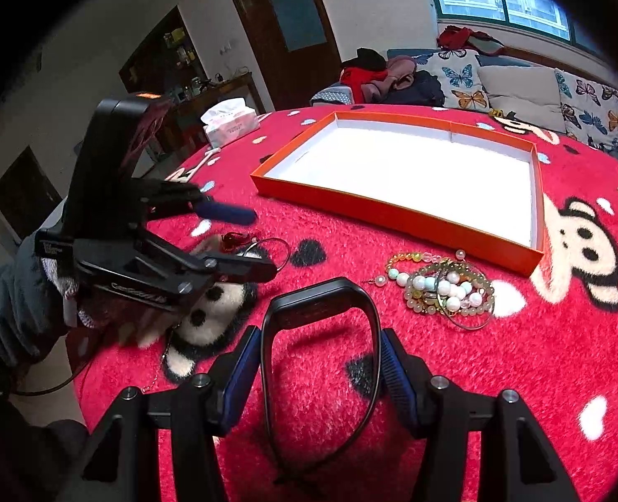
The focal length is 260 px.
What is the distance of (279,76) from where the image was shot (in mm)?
2194

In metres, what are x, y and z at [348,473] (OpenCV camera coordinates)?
(0.020, 0.117, 0.095)

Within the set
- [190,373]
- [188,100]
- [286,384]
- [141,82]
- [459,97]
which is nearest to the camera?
[286,384]

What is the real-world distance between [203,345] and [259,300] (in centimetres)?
6.0

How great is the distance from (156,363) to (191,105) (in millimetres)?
2425

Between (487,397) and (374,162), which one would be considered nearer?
(487,397)

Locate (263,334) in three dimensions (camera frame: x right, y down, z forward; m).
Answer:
(-0.022, 0.039, 0.114)

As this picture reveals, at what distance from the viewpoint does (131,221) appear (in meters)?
0.133

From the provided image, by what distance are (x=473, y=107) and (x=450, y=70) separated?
0.984 ft

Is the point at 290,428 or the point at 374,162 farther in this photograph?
the point at 374,162

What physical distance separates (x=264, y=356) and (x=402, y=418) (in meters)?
0.069

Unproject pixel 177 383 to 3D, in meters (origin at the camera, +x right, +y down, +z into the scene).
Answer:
(-0.104, 0.101, 0.159)

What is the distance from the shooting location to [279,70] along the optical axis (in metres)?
2.156

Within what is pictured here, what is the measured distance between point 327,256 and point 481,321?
0.129 meters

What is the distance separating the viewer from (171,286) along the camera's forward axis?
0.394 feet

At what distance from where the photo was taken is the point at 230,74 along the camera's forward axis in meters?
2.247

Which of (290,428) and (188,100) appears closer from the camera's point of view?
(290,428)

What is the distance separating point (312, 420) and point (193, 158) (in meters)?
0.602

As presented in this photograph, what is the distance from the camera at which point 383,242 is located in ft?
0.671

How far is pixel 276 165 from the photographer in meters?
0.313

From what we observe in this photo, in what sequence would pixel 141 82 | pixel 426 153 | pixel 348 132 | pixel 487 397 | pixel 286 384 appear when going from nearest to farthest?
pixel 487 397
pixel 286 384
pixel 426 153
pixel 348 132
pixel 141 82

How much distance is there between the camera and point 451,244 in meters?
0.173

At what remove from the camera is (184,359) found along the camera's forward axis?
174 mm
